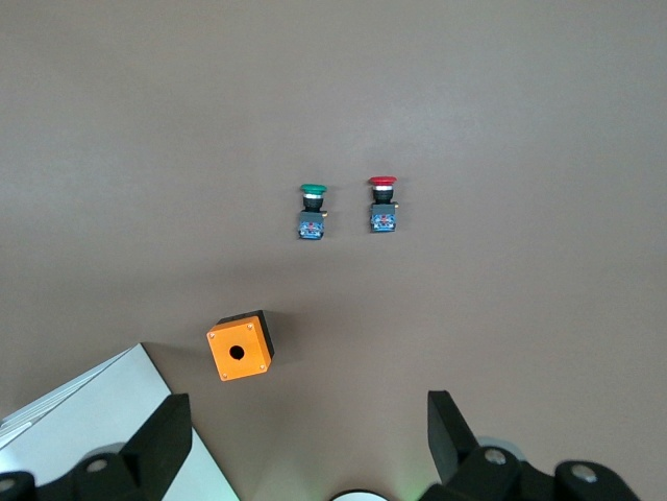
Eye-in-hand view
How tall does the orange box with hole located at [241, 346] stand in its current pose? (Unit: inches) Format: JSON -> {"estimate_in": 2.4}
